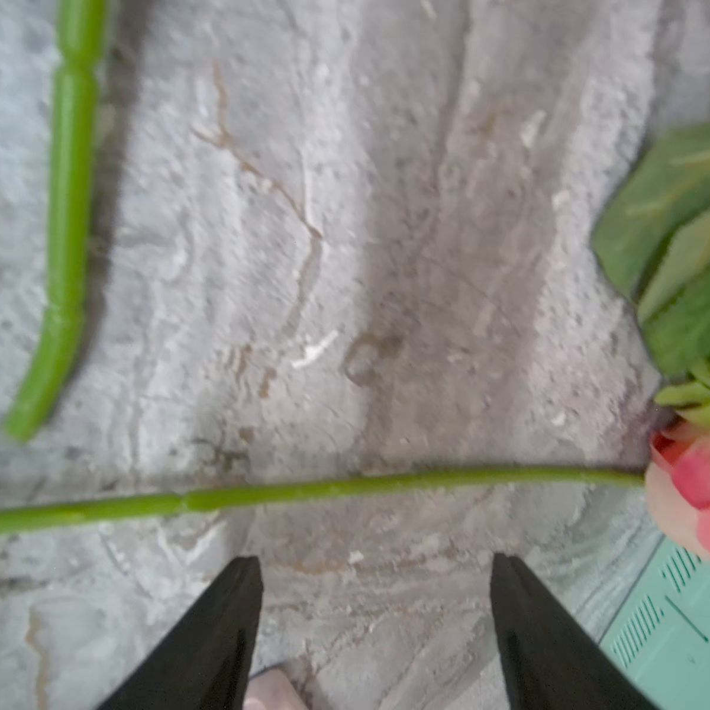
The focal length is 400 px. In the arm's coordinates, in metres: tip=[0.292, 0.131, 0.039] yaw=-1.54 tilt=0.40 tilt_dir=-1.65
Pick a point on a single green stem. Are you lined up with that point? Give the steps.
Single green stem: pixel (264, 495)
Going straight down, the gripper lands at: (342, 482)
Error right in the picture ≈ -0.023 m
Error up in the picture ≈ 0.004 m
Picture right, in the arm's axes = (cos(yaw), sin(yaw)) = (cos(-1.54), sin(-1.54)) = (0.031, -1.000)
Picture up, in the arm's axes = (-sin(yaw), cos(yaw)) = (1.000, 0.031)
Move = error right × picture right + error up × picture up = -0.023 × (0.031, -1.000) + 0.004 × (1.000, 0.031) = (0.003, 0.023) m
New position = tip + move = (0.292, 0.131) + (0.003, 0.023) = (0.295, 0.154) m
Length of the move = √(0.003² + 0.023²) = 0.023 m
Lined up (within 0.02 m)? 0.023 ≥ 0.02, so no
